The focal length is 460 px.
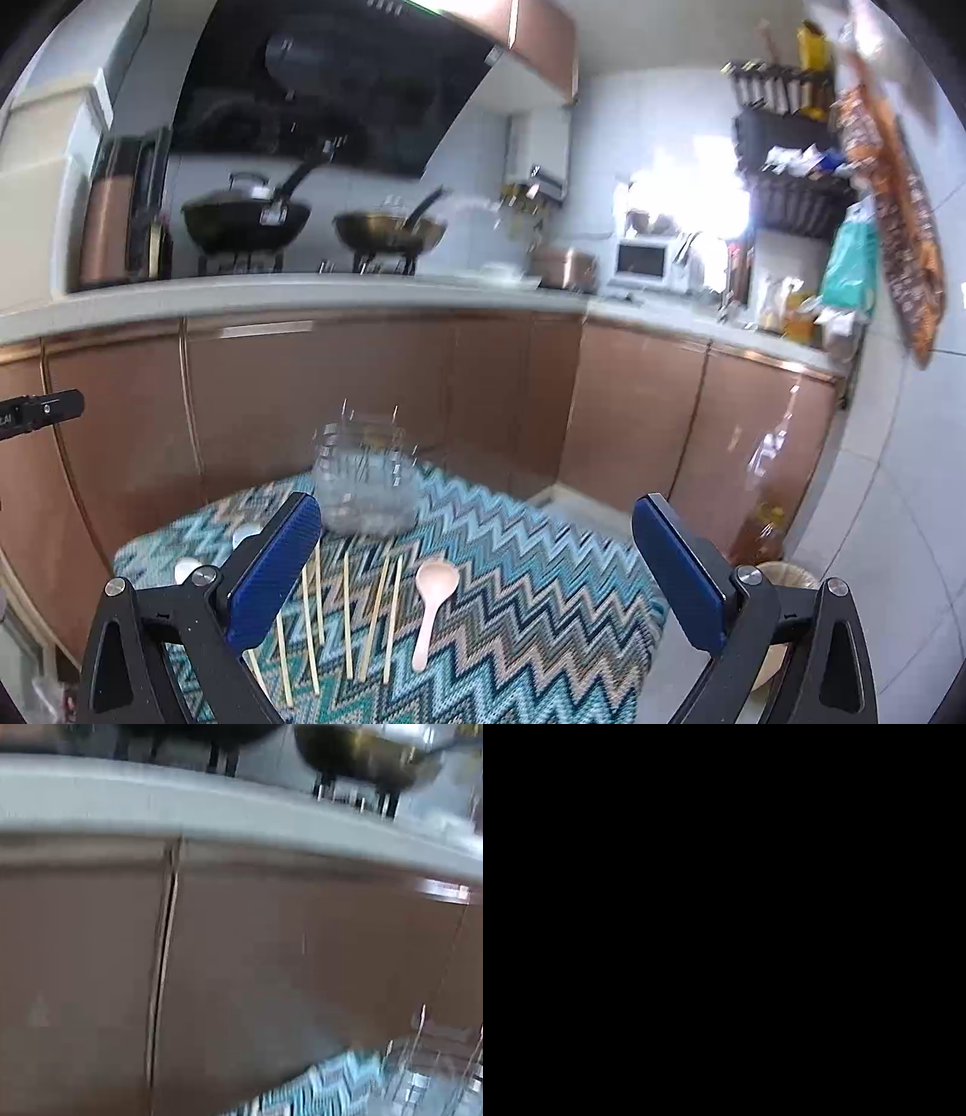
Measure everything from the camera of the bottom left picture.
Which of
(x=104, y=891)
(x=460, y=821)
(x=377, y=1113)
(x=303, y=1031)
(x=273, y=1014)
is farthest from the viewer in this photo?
(x=460, y=821)

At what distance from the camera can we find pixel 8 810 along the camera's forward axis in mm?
286

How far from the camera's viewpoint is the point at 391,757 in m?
0.791

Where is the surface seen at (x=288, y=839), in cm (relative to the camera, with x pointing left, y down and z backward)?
(-4.4, -7.9, -44.7)

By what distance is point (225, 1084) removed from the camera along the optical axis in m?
0.523

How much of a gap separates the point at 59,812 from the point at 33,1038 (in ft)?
0.605

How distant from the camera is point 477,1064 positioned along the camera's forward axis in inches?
16.97

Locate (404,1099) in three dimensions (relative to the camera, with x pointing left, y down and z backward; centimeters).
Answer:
(-15.1, 16.6, -38.8)

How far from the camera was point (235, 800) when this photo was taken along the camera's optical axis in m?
0.396

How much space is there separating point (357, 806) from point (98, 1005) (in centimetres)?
73.6

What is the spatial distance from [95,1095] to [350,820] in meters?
0.384

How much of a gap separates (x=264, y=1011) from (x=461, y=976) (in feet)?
1.693

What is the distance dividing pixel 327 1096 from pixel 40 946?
39.1cm

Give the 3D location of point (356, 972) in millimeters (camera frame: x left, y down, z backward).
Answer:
(-154, 70, -605)

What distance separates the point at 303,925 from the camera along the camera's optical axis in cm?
51.0

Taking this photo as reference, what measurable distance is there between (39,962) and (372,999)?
478 mm

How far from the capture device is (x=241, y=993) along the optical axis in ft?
1.599

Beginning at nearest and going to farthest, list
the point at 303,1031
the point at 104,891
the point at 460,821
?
the point at 104,891
the point at 303,1031
the point at 460,821

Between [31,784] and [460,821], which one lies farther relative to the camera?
[460,821]

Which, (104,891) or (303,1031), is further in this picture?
(303,1031)

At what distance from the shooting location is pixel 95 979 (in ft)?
1.246

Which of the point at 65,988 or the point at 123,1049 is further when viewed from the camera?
the point at 123,1049

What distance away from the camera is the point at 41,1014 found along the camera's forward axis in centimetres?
35.5
